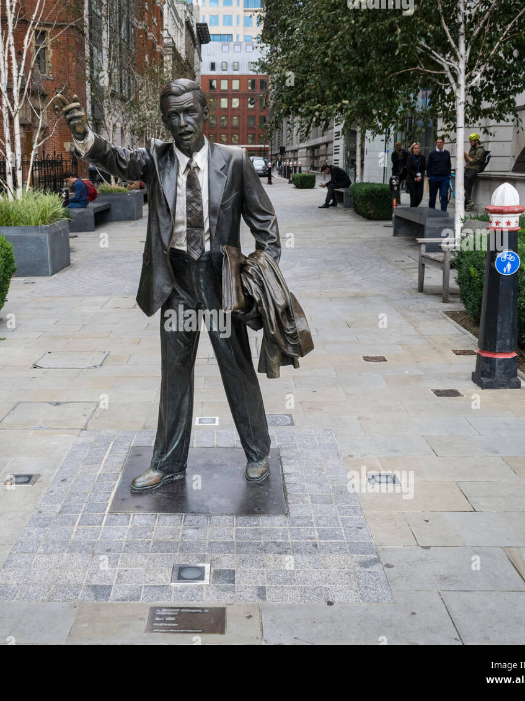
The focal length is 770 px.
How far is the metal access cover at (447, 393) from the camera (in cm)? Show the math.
Edges: (432, 393), (461, 393)
True span ~ 25.2 cm
Apparent span = 461 - 432 = 29 px
Distance = focal length * true span / apparent span = 770 * 25.2 / 29 = 669.1 cm
